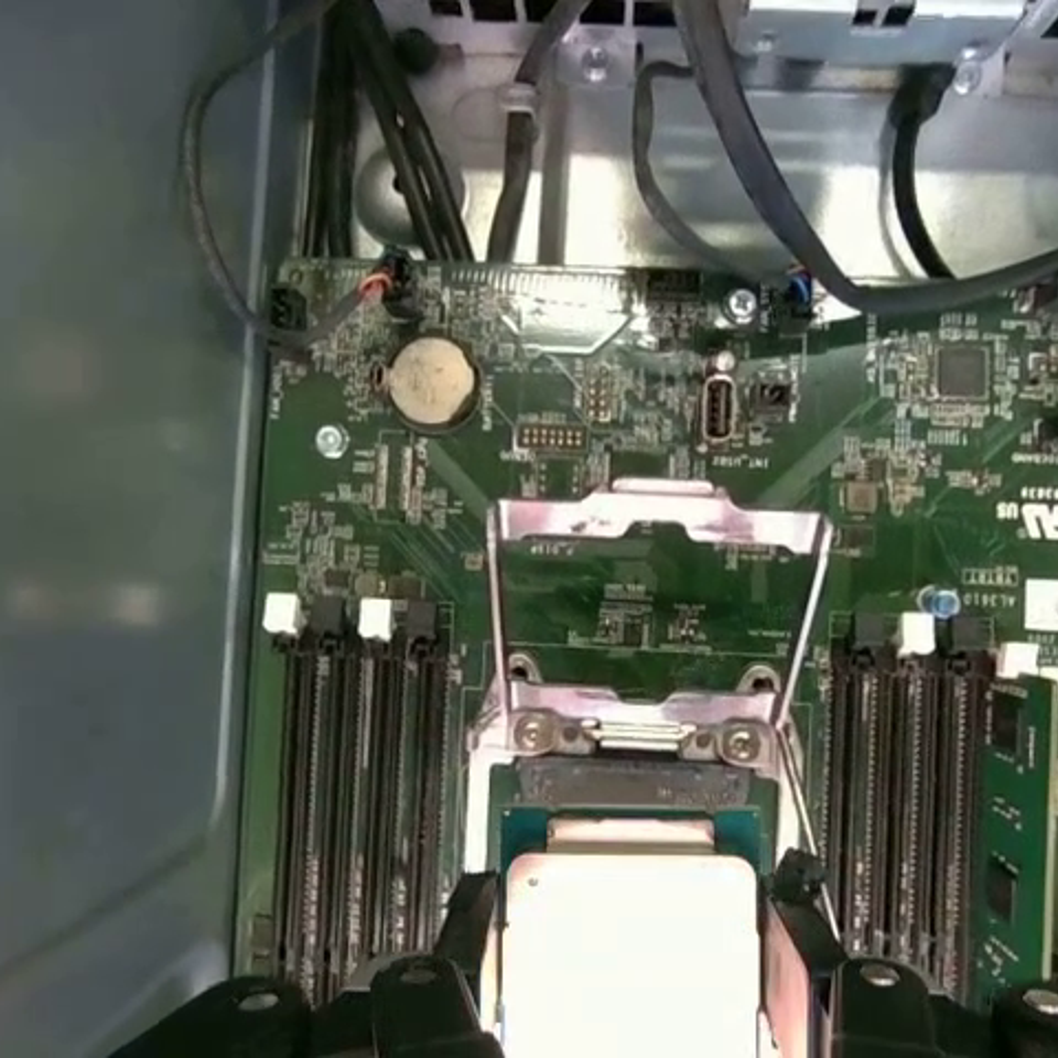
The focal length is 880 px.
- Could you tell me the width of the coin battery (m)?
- 0.023 meters
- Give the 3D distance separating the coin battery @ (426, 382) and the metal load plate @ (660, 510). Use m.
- 0.075 meters
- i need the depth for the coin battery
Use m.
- 0.201 meters
